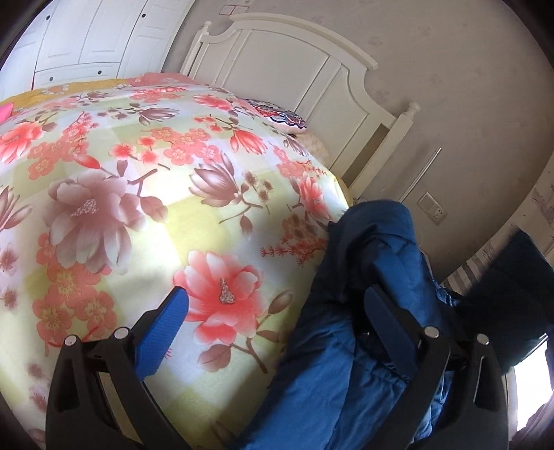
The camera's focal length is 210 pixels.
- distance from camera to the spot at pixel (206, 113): 24.1 cm
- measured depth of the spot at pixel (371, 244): 12.9 cm
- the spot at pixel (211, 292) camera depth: 14.0 cm
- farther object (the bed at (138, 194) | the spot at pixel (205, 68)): The spot at pixel (205, 68)
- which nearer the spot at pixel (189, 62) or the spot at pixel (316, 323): The spot at pixel (316, 323)
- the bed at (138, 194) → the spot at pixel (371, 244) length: 16.0 cm
